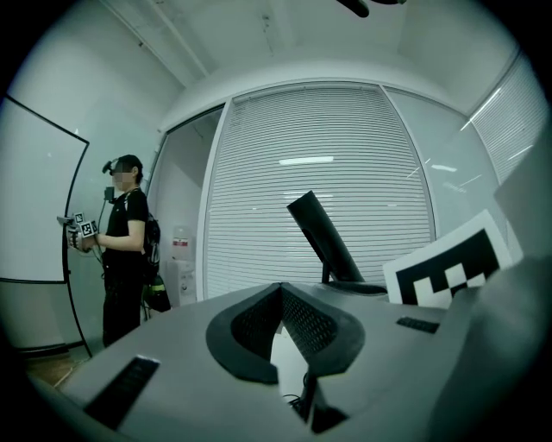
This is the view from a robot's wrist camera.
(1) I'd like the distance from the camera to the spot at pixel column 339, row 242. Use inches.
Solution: Relative to the camera, the spot at pixel column 339, row 242 sits at a depth of 7.2 in.
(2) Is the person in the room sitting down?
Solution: No, they are standing.
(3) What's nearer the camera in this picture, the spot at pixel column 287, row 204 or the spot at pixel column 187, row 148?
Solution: Weighing the spot at pixel column 287, row 204 against the spot at pixel column 187, row 148 for camera distance, the nearer is the spot at pixel column 287, row 204.
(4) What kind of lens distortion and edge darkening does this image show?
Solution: It has a strong fisheye curve, with black, rounded corners around the view.
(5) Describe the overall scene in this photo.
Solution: A wide-angle view looks across a grey tabletop in a room with pale walls and a large window covered by horizontal blinds. A person in dark clothes and a cap stands at the left near a whiteboard, holding a device with black-and-white square markers. A dark screen seen at an angle and a large black-and-white marker panel are on the right side.
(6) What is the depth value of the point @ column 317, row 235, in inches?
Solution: The z-distance from the camera to the point @ column 317, row 235 is 7.1 in.
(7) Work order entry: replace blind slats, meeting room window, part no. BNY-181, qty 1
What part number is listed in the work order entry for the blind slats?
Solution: The part number listed is BNY-181.
